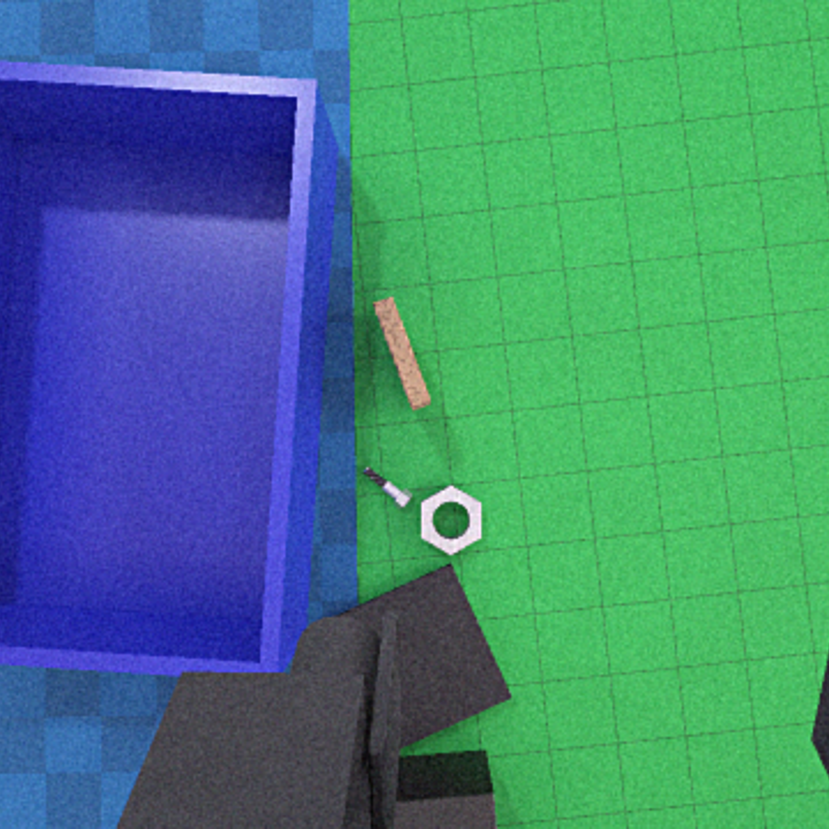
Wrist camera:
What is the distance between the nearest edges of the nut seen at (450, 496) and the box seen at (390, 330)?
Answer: Approximately 0.037 m
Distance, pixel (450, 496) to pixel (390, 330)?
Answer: Approximately 0.083 m
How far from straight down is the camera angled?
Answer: Approximately 2°
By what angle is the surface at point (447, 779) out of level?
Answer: Approximately 90°
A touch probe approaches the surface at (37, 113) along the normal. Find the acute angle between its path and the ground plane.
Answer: Approximately 0°
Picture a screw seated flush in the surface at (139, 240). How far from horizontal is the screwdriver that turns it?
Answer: Approximately 90°
